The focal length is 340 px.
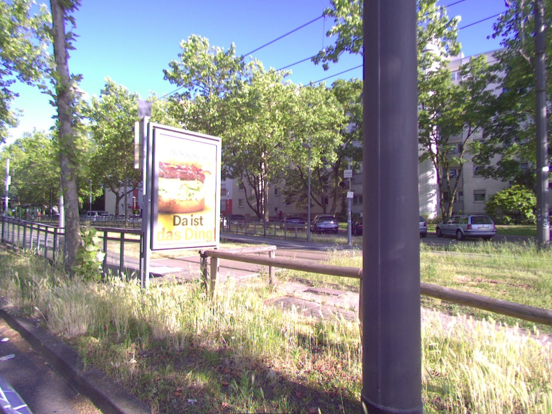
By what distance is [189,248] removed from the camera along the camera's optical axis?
572 centimetres

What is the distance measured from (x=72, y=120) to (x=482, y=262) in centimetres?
1028

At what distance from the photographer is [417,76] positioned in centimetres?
193

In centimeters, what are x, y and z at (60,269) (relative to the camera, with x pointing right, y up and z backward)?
(-502, -142, -788)

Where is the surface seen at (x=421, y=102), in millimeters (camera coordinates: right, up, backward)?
(815, 568, -1964)

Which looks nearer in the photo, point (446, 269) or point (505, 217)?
point (446, 269)

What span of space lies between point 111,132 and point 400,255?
25684 millimetres

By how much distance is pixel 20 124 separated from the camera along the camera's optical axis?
981 inches

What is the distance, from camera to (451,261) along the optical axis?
33.5 feet

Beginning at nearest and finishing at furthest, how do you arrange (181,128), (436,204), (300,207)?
1. (181,128)
2. (436,204)
3. (300,207)

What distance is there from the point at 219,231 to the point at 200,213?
1.73 ft

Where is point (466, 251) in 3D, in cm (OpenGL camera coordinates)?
(562, -128, -1036)

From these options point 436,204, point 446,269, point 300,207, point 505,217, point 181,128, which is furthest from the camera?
point 300,207

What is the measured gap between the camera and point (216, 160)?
6.22 metres

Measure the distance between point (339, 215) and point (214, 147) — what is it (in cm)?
4023

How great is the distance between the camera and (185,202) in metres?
5.68

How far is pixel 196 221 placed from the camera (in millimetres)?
5781

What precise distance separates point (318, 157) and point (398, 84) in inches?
1141

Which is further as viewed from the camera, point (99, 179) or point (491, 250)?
point (99, 179)

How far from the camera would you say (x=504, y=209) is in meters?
33.3

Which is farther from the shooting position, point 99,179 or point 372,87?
point 99,179

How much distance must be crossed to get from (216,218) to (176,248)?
943mm

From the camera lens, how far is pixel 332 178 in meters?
45.1
